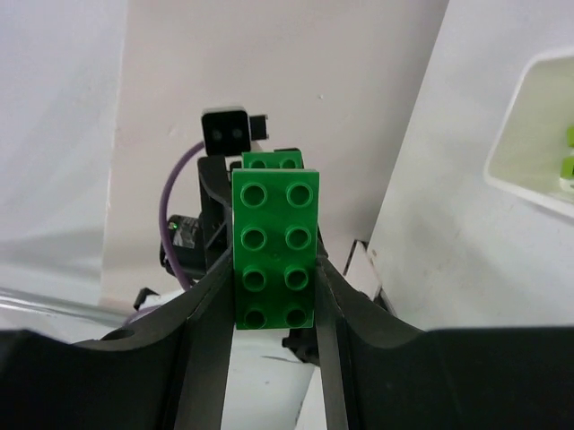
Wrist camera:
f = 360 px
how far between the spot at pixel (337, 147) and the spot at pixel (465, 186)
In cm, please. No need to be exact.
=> 35
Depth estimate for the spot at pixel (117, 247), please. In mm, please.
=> 772
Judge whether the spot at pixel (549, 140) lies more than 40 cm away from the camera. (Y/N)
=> N
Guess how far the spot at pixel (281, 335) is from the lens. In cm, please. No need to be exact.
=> 49
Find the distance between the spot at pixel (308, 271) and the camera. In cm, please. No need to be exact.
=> 13
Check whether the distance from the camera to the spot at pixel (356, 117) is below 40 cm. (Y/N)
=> N
